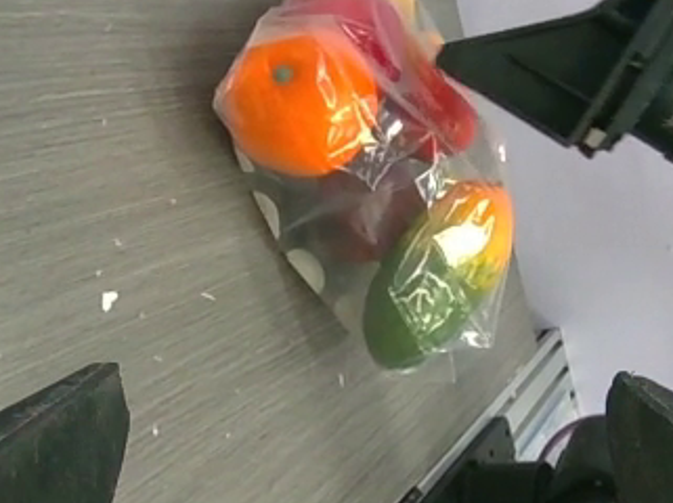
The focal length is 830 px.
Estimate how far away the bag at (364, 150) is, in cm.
45.7
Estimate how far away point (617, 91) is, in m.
0.400
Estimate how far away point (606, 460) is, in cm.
55.0
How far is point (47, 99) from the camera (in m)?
0.348
